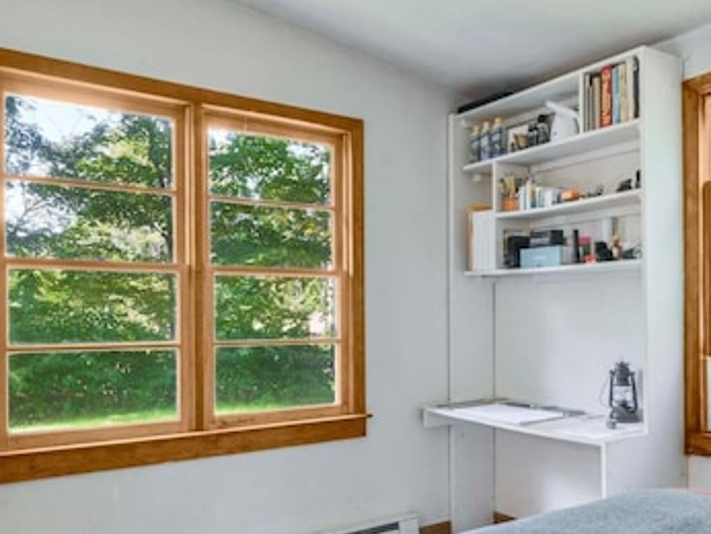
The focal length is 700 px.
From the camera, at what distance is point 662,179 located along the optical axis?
9.14 ft

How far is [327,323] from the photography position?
3509 mm

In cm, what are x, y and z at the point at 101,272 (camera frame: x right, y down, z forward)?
(-101, 3, 307)

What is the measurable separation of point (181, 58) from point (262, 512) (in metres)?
2.02

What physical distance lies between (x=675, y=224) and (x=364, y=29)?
1660 mm

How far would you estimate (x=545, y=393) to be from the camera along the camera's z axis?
3489 mm

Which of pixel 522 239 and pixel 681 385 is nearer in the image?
pixel 681 385

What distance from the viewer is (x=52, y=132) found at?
9.94 ft

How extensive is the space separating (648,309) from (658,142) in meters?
0.69

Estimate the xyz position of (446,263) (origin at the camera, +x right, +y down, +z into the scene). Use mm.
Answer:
(497, -14, 3733)

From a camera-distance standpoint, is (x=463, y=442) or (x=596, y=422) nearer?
(x=596, y=422)

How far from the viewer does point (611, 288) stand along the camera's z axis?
10.3ft

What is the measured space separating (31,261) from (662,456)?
263 centimetres

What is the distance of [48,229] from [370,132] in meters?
1.51

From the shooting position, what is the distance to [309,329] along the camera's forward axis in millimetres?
3466

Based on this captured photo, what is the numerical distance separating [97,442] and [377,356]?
1.29 metres

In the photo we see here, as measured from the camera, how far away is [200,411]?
3146 millimetres

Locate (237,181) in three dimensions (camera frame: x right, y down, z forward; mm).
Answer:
(-518, -381, 3352)

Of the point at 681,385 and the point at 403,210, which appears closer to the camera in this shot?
the point at 681,385

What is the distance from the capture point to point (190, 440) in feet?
10.1

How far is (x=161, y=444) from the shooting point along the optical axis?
3.03m
